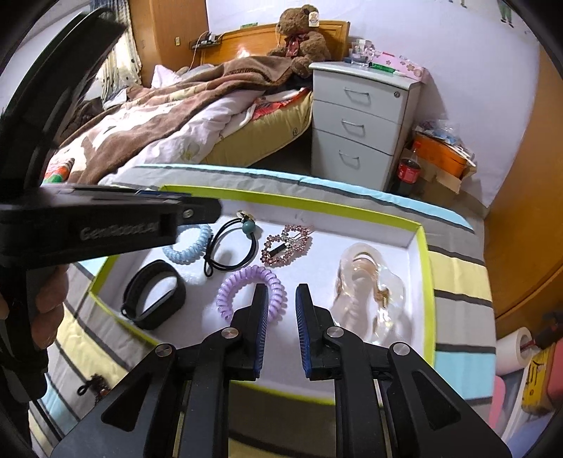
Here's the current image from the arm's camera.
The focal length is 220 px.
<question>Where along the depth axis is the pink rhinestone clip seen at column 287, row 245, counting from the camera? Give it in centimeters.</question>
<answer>19.2 cm</answer>
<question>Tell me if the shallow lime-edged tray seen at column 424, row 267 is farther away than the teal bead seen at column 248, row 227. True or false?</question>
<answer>false</answer>
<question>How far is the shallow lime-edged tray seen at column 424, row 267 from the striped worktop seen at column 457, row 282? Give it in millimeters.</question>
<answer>68 mm</answer>
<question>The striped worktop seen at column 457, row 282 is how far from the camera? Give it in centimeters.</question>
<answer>15.9 cm</answer>
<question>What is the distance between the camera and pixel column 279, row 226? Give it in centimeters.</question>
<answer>21.1 cm</answer>
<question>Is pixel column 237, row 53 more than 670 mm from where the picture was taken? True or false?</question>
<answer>true</answer>
